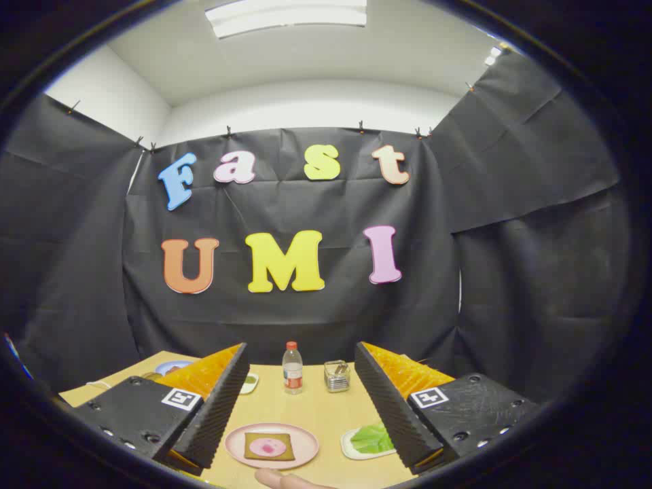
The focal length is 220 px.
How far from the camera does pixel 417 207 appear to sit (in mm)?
1060

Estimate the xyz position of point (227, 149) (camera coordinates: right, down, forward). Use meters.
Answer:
(-0.551, -0.638, 1.054)

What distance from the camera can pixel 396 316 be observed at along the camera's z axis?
0.980 m

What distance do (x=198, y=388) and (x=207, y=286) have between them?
0.966m

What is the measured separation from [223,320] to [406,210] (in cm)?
107.0

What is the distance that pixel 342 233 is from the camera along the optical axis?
1029 millimetres

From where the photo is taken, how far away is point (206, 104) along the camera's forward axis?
1.309 metres

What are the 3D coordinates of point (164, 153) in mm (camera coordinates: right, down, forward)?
(-1006, -682, 976)

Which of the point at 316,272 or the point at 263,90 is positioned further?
the point at 263,90

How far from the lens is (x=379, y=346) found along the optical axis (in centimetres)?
95.9

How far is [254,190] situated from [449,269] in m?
1.085

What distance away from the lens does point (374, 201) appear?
41.83 inches

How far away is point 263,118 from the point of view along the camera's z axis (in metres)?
1.261

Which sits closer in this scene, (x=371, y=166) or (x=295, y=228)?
(x=295, y=228)

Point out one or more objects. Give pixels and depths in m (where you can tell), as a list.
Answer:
- small dish (249, 384)
- bread (269, 446)
- bench (336, 407): 0.471 m
- bottle (293, 367): 0.550 m
- small clear holder (337, 375)
- pink plate (240, 441)

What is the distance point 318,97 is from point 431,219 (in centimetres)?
133.3

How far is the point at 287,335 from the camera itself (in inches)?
35.33
